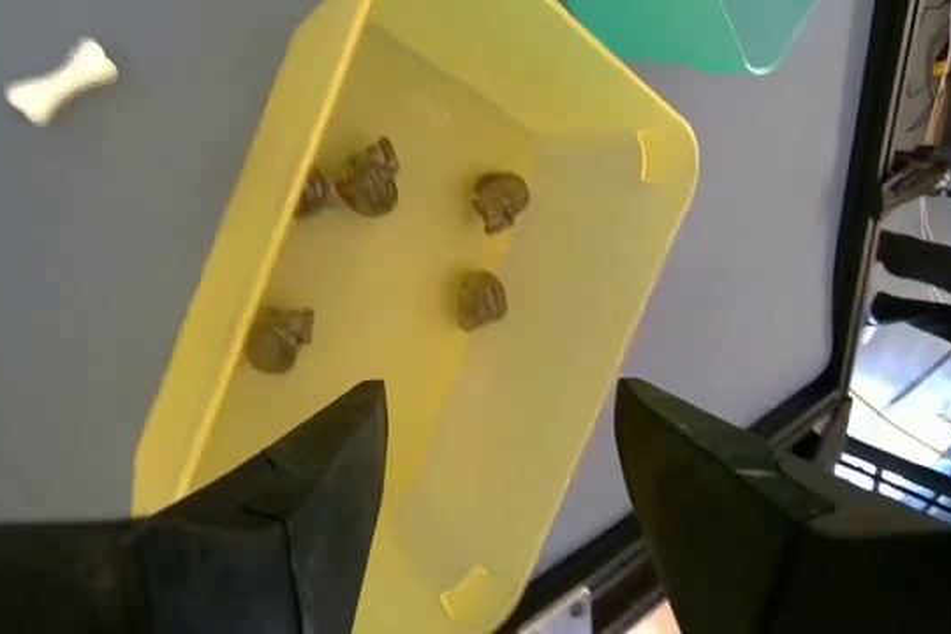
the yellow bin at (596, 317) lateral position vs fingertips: 1.5 in to the right
